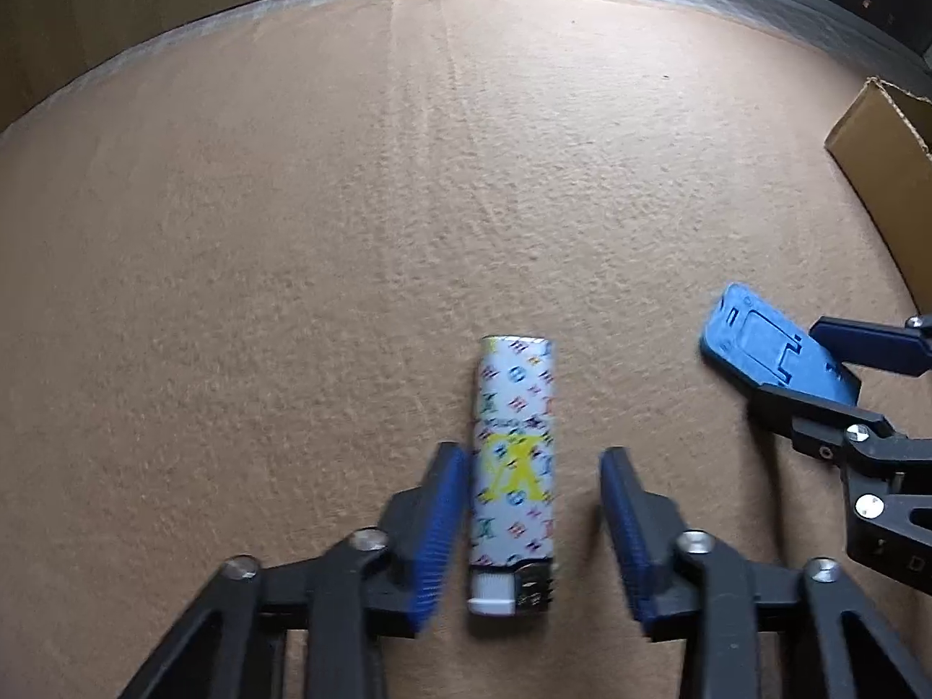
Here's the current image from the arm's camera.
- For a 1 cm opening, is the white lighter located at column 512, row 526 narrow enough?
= no
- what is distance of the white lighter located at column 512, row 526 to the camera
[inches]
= 4.2
